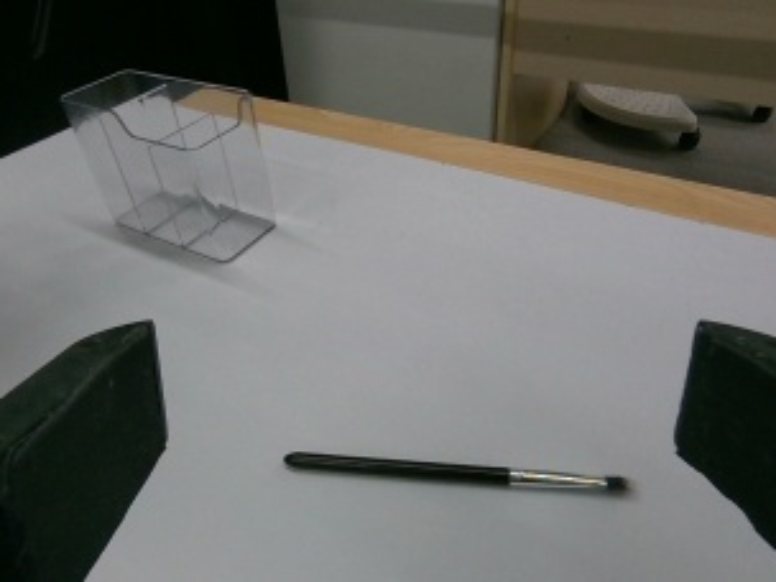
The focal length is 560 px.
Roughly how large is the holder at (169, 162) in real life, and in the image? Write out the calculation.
Real size ≈ 14.9 cm
Opposite edges: (146, 73), (224, 262)
Size in the image = √((224 − 146)² + (262 − 73)²) = 204 px
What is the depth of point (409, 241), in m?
0.389
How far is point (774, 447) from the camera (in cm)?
7.4
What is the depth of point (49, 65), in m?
1.049
